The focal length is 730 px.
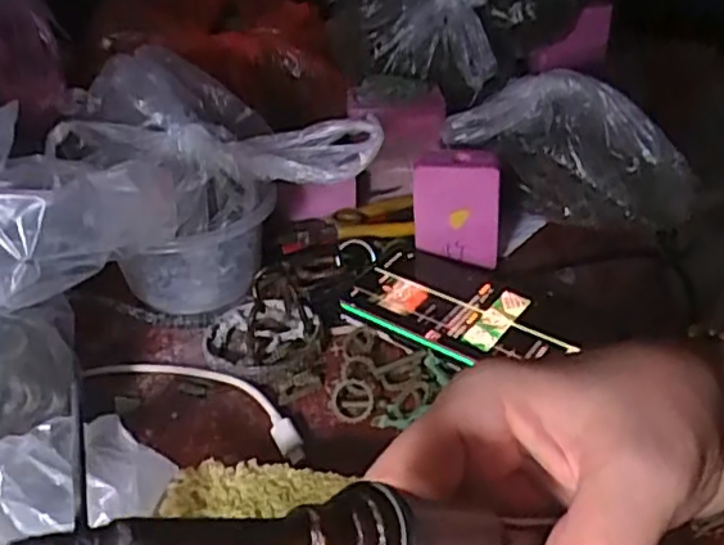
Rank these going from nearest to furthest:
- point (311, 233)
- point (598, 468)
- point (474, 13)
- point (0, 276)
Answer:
point (598, 468) < point (0, 276) < point (311, 233) < point (474, 13)

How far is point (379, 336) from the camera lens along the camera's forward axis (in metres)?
0.43

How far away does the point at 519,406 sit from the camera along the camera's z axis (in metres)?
0.21

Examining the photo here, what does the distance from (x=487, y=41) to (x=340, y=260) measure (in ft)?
0.86

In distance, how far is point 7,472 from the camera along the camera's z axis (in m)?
0.25

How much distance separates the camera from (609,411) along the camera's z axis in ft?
0.66

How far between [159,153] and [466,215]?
19.6 centimetres

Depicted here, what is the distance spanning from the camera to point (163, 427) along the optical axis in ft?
1.24

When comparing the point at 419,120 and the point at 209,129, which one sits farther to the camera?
the point at 419,120

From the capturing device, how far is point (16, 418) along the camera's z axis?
304 mm

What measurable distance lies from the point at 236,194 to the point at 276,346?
91mm

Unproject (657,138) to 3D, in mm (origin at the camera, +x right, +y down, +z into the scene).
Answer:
(206, -93, 507)

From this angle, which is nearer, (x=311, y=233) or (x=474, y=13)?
(x=311, y=233)

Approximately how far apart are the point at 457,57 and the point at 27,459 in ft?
1.61

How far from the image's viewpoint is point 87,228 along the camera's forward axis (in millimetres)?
272

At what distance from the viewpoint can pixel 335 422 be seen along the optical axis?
377 millimetres

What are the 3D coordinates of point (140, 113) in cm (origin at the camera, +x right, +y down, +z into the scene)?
(-13.4, -9.6, 44.1)

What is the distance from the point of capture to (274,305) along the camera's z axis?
45.7cm

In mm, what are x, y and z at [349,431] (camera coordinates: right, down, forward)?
(-6, 81, 373)

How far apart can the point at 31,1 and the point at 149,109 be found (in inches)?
4.86

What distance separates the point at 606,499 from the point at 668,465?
0.02 metres

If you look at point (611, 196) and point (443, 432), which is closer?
point (443, 432)

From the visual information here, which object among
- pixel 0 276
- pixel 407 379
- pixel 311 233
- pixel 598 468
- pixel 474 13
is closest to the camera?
pixel 598 468
